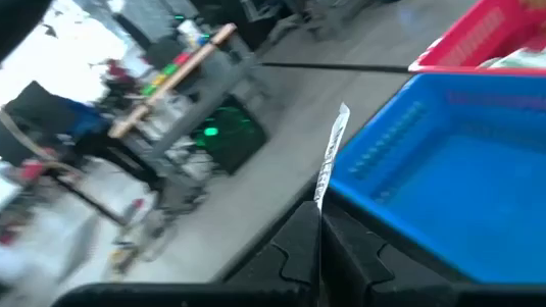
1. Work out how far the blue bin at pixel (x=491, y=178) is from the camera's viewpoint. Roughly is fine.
About 0.2 m.
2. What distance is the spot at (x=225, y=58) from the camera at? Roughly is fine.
About 2.9 m.
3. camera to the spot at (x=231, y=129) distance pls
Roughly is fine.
About 2.8 m.
